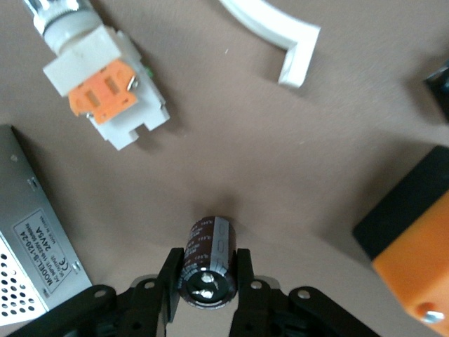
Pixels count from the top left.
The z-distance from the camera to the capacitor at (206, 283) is 13 cm.
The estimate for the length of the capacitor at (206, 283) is 5 cm.
